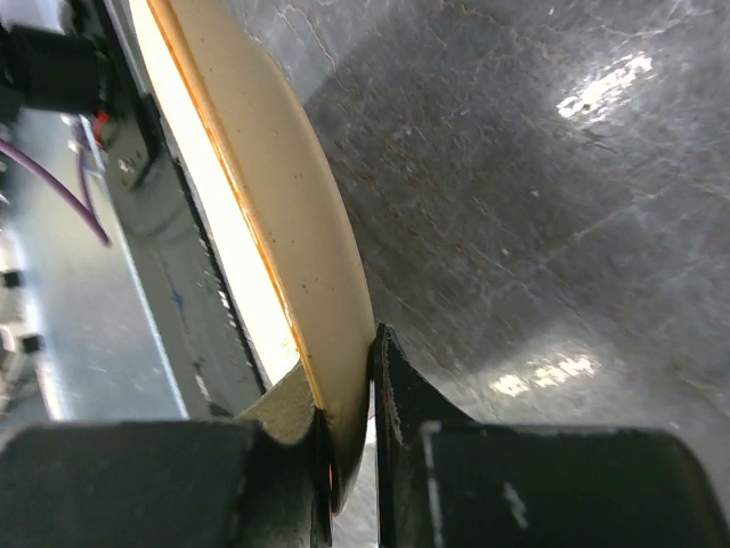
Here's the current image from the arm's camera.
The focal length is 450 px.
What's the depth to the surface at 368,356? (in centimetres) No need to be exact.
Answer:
~11 centimetres
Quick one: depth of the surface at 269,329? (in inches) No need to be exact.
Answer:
~9 inches
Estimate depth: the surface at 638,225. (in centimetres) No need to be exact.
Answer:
~15 centimetres
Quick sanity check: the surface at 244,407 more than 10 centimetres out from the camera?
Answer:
yep
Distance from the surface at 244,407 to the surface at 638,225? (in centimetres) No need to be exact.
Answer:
~28 centimetres
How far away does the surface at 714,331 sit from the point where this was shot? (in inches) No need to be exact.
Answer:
~6 inches
